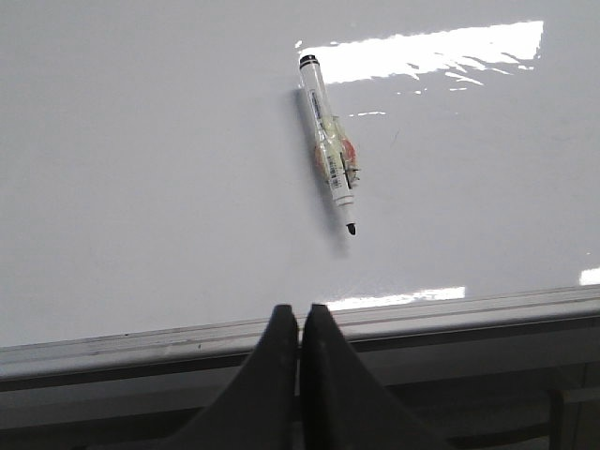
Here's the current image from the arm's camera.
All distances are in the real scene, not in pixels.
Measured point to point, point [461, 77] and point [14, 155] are 13 inches apart.
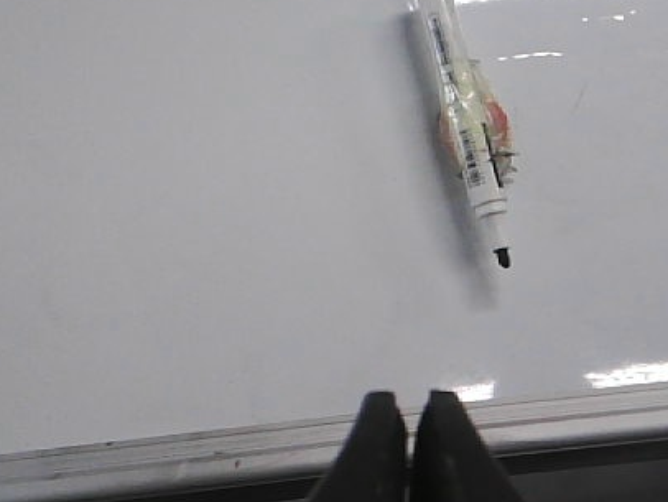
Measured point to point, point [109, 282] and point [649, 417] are 9 inches apart.
